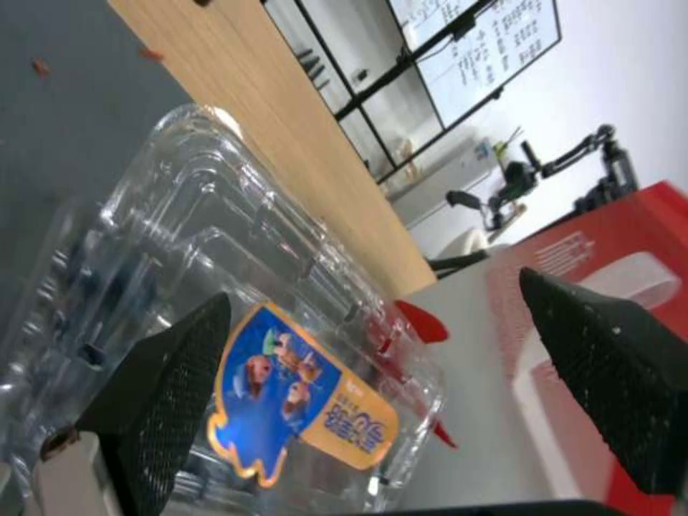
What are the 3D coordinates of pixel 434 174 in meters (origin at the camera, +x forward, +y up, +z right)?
(2.943, 0.529, 0.768)

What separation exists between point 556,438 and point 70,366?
0.270m

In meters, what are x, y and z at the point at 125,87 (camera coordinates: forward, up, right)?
(0.224, 0.083, -0.142)

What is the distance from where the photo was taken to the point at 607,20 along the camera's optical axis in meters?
2.287

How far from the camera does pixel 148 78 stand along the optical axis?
0.803 ft

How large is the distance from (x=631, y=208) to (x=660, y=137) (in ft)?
11.114

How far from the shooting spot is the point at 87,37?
8.34 inches

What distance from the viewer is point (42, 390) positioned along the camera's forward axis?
0.451ft

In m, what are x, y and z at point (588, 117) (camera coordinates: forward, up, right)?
(2.635, 0.801, 1.866)

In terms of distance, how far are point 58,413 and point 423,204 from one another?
9.571 feet

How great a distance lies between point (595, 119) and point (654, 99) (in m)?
0.382

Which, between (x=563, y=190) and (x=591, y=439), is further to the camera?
(x=563, y=190)

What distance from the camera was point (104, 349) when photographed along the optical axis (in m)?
0.161

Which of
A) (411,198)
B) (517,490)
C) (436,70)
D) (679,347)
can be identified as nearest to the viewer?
(679,347)

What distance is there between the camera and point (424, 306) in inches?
13.83

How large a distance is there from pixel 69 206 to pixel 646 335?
0.226 m

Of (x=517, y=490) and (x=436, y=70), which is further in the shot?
(x=436, y=70)

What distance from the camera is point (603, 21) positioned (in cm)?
228.8

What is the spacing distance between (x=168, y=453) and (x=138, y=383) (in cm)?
1.5

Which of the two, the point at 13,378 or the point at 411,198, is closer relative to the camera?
the point at 13,378

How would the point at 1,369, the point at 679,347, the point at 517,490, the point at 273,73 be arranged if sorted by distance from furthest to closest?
the point at 273,73 → the point at 517,490 → the point at 1,369 → the point at 679,347

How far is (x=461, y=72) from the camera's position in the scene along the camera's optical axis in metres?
2.388

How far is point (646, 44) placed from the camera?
7.715ft
